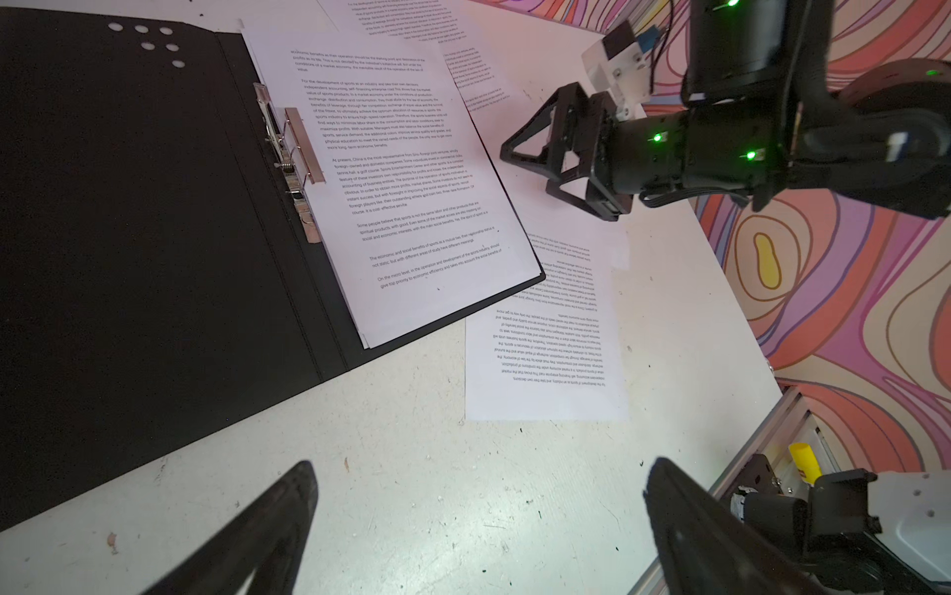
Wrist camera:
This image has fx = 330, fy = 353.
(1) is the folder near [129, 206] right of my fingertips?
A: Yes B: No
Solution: B: No
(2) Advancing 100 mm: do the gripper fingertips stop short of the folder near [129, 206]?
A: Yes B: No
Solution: A: Yes
